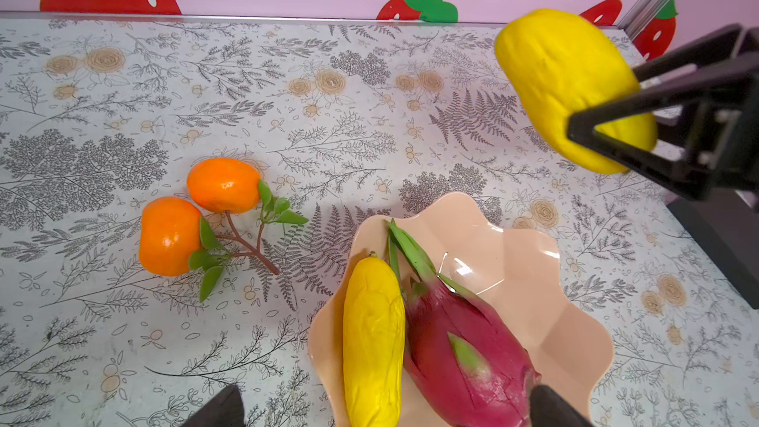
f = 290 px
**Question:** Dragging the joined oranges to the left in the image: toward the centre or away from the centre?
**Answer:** away from the centre

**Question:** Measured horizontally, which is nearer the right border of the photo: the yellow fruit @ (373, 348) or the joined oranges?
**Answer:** the yellow fruit

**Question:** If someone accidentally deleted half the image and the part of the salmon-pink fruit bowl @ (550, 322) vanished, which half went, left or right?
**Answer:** right

